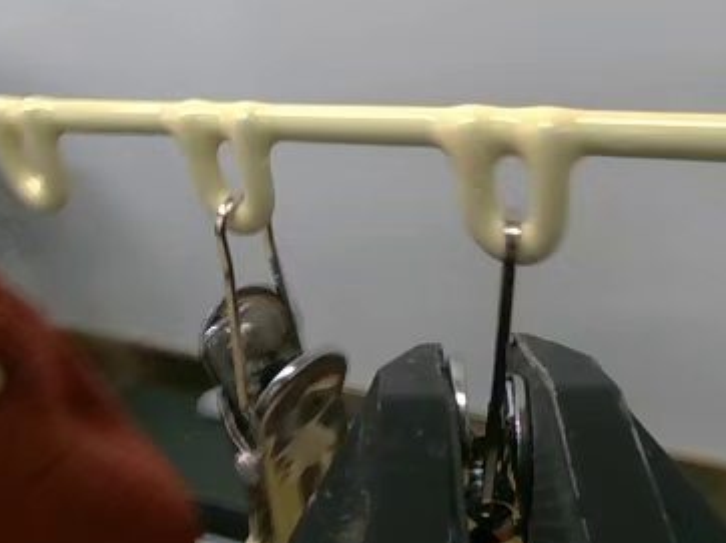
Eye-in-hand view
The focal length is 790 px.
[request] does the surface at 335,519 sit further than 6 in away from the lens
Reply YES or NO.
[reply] NO
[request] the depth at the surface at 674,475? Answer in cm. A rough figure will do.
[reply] 7 cm
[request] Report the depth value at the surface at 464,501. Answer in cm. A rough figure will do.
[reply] 7 cm
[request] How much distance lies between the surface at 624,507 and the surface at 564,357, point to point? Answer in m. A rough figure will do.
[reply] 0.03 m
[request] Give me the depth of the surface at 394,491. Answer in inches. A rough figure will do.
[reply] 3 in
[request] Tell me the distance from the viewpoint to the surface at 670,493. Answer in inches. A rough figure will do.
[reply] 3 in
